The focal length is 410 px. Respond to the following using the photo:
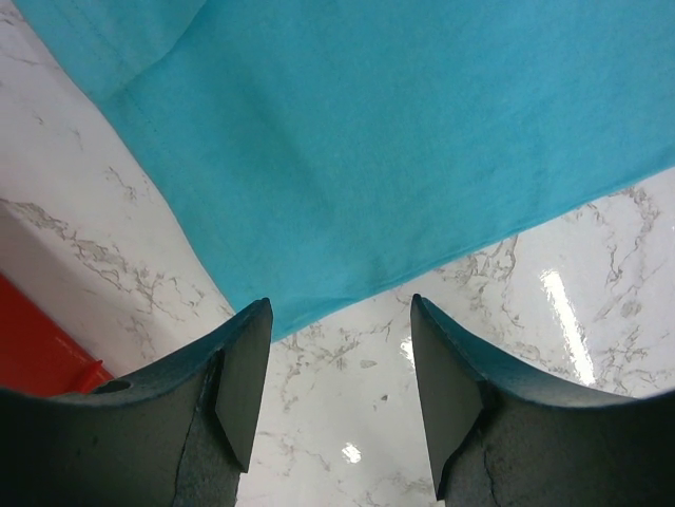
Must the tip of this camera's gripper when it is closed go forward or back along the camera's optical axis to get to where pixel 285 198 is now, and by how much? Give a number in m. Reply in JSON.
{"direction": "forward", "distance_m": 0.055}

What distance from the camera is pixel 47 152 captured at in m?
0.190

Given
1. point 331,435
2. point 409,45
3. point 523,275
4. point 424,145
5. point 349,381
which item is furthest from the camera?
point 331,435

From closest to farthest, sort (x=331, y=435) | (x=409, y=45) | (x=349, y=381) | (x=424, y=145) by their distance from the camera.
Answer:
(x=409, y=45), (x=424, y=145), (x=349, y=381), (x=331, y=435)

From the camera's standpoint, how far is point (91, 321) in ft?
0.773

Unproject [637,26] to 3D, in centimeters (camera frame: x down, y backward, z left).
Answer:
(-9.9, -17.7, -12.7)

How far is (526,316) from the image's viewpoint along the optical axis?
0.251 m

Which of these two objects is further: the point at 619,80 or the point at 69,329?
the point at 69,329

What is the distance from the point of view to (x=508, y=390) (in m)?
0.070

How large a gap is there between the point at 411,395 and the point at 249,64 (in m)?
0.221

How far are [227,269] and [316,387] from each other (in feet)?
0.334

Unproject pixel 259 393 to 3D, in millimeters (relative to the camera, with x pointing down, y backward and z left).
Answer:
(43, -130, 26)

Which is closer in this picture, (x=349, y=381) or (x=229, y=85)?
(x=229, y=85)

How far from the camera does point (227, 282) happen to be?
8.93 inches

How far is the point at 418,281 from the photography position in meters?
0.235

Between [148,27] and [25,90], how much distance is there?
0.204 ft

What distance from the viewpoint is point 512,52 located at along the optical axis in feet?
0.586

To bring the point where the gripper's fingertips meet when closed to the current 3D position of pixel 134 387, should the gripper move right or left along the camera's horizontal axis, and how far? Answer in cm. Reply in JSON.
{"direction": "left", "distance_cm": 3.5}

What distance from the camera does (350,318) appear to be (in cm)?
24.4

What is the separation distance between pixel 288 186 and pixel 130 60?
0.085 m

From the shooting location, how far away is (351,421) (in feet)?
0.942

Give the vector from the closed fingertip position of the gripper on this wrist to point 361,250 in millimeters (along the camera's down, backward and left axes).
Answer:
(-21, -72, -11)

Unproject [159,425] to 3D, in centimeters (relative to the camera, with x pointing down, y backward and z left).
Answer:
(2.5, -6.0, 2.7)

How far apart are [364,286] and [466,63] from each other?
4.78 inches

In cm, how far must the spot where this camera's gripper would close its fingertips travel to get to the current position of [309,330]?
10.3

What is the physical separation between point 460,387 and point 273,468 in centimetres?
26.8
